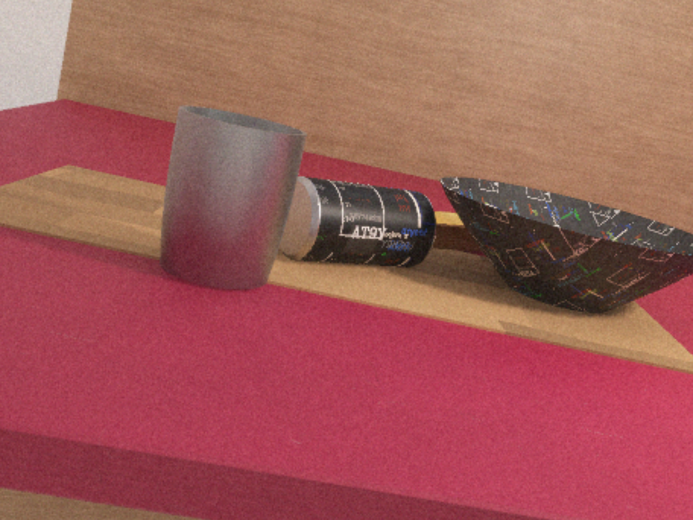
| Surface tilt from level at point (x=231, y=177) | 89 deg |
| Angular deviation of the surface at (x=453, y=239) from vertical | 0 deg |
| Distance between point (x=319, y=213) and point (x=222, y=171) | 4.8 in |
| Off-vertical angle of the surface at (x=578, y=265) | 46 deg |
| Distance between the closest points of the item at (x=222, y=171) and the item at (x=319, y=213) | 1.5 in |
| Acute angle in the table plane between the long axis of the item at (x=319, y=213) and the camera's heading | 55 deg |
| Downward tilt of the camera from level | 13 deg |
